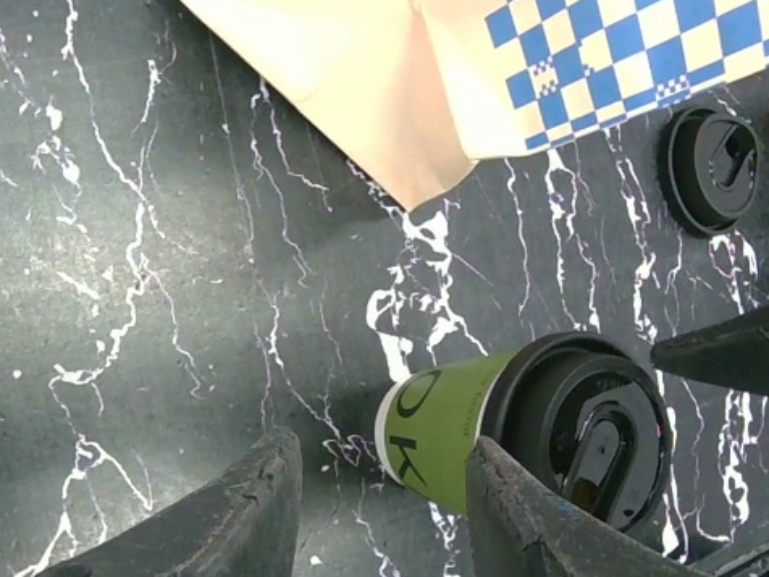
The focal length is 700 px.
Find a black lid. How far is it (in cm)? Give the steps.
Location: (710, 147)
Edge pixels: (703, 233), (712, 110)
Size in pixels = sqrt((712 - 703)^2 + (233 - 110)^2) = 123 px
Actual size: about 8.0 cm
Depth = focal length * actual size / size in pixels = 700 * 8.0 / 123 = 45.5 cm
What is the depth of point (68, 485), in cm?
27.3
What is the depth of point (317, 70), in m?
0.304
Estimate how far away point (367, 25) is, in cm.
28.7
